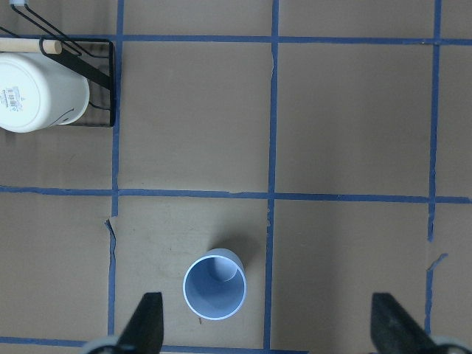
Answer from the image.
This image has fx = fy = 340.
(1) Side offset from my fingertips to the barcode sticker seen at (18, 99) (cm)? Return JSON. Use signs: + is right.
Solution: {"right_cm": -25.7}
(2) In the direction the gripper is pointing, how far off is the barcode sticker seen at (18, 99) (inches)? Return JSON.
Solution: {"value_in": 9.1}
